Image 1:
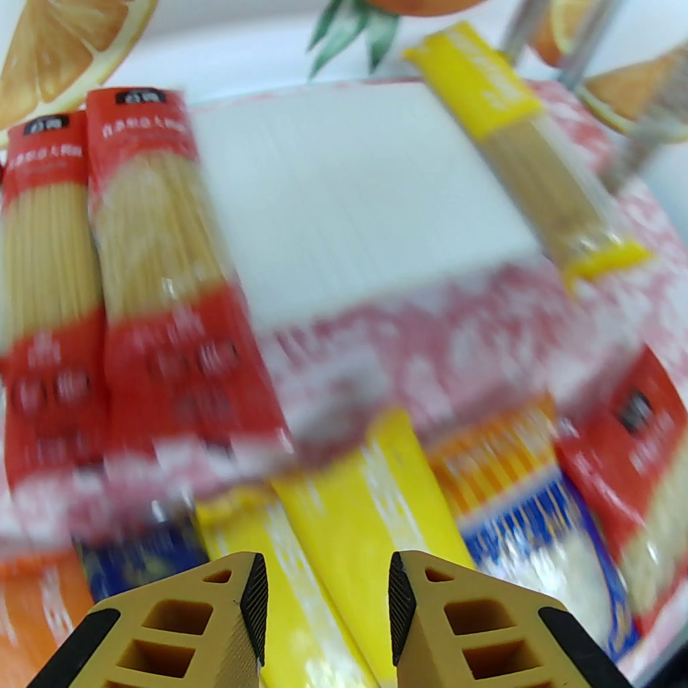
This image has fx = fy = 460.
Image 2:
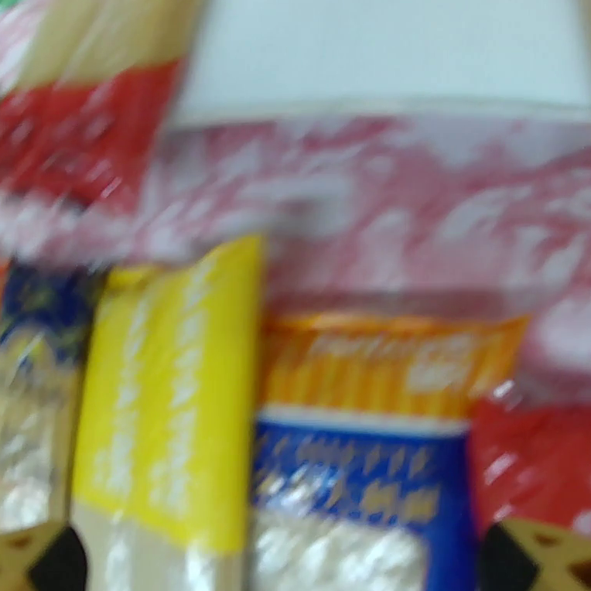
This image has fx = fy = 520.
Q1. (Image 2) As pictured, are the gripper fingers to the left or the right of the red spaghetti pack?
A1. right

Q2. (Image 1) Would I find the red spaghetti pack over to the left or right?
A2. left

